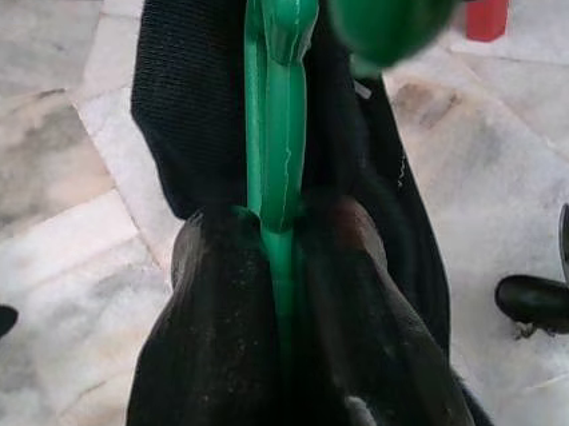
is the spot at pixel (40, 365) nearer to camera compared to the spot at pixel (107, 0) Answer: yes
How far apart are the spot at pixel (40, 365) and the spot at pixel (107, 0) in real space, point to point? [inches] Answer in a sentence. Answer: The spot at pixel (107, 0) lies at a distance from the spot at pixel (40, 365) of about 30.4 inches.
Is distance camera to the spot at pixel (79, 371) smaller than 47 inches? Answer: yes
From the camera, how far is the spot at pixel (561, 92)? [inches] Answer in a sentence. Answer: The z-distance from the camera to the spot at pixel (561, 92) is 35.1 inches.
